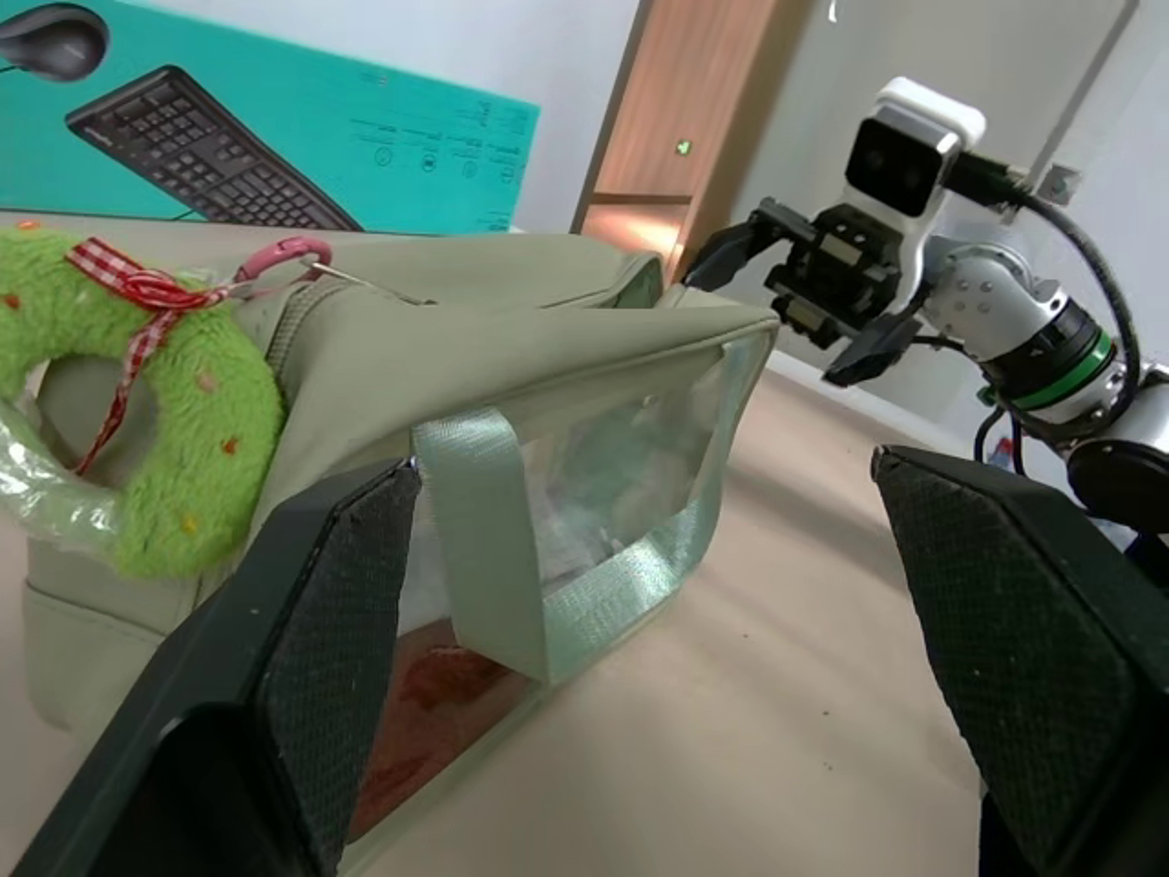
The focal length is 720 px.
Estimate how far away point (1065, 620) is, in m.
0.063
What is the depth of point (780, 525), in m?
0.481
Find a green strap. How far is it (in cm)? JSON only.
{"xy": [484, 485], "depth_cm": 15.6}
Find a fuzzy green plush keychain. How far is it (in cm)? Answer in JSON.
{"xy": [179, 516], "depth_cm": 14.1}
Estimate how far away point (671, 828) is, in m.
0.251
